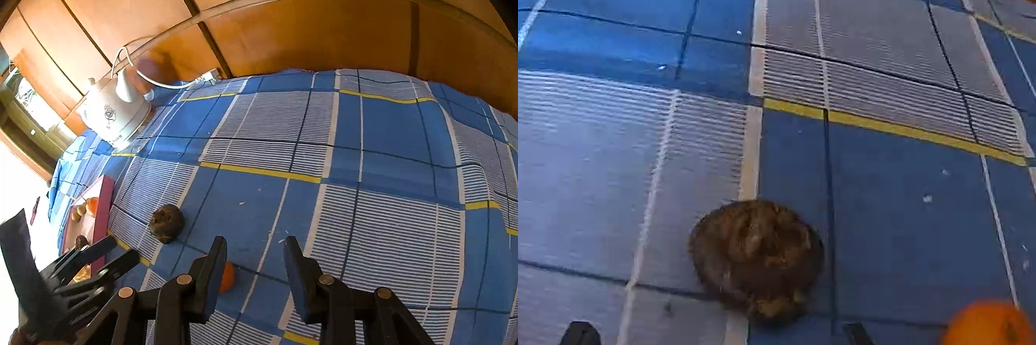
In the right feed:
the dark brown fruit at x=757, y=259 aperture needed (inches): 1.9
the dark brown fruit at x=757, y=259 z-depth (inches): 6.3
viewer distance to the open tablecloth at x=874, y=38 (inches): 11.2
